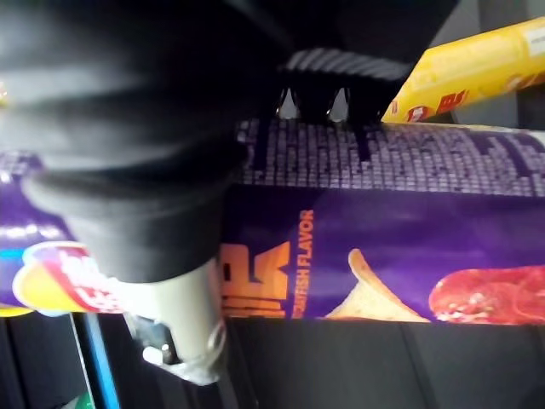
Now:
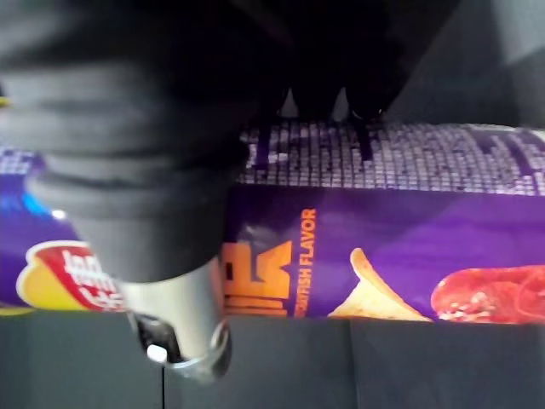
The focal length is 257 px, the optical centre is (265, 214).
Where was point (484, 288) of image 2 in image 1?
moved
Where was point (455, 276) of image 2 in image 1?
moved
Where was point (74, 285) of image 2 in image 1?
moved
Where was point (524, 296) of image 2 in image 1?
moved
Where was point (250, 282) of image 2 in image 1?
moved
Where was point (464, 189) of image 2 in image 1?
moved
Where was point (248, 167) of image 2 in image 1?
on the gripper
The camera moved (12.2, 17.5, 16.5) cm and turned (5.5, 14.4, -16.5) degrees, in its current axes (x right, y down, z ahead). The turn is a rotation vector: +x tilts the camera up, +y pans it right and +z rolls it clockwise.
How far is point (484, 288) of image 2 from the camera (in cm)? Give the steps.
Match in image 1: it moved, so can't triangulate
Depth ≈ 7.7 cm
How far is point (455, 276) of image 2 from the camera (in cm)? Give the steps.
Match in image 1: it moved, so can't triangulate
Depth ≈ 7.5 cm
